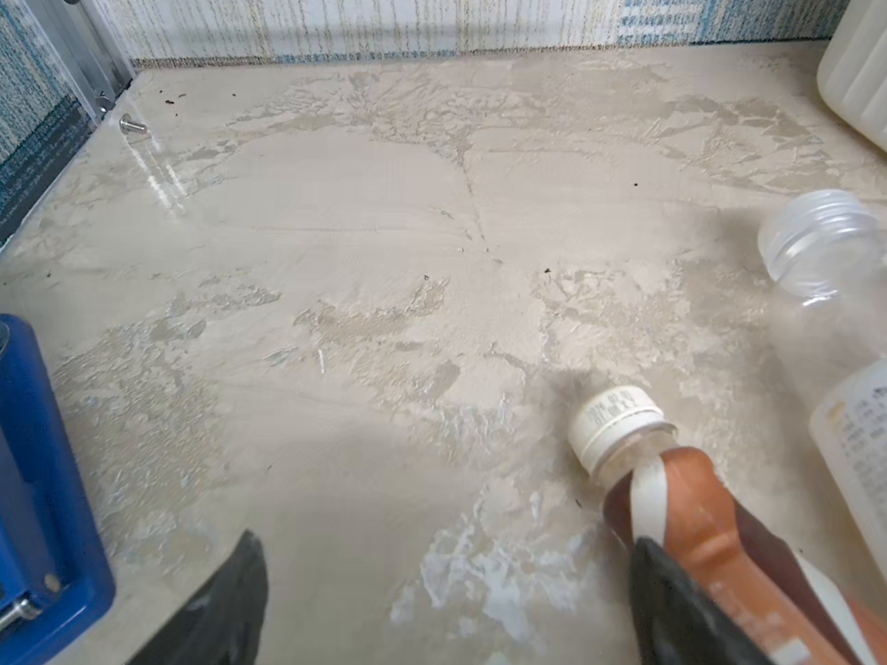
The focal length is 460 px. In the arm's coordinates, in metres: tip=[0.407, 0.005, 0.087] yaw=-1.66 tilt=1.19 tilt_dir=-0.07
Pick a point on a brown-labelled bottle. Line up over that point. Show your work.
Brown-labelled bottle: at (691, 524)
Going straight down, the gripper lands at: (450, 622)
Gap right in the picture ≈ 0.068 m
Gap up in the picture ≈ 0.015 m
Picture right, in the arm's axes = (cos(yaw), sin(yaw)) = (cos(-1.66), sin(-1.66)) = (-0.089, -0.996)
Picture up, in the arm's axes = (-sin(yaw), cos(yaw)) = (0.996, -0.089)
Move = gap right × picture right + gap up × picture up = 0.068 × (-0.089, -0.996) + 0.015 × (0.996, -0.089) = (0.009, -0.069) m
Target = tip + move = (0.407, 0.005) + (0.009, -0.069) = (0.416, -0.064) m
Distance to move = √(0.009² + (-0.069)²) = 0.070 m
Lined up already (within 0.02 m)? 0.070 ≥ 0.02, so no
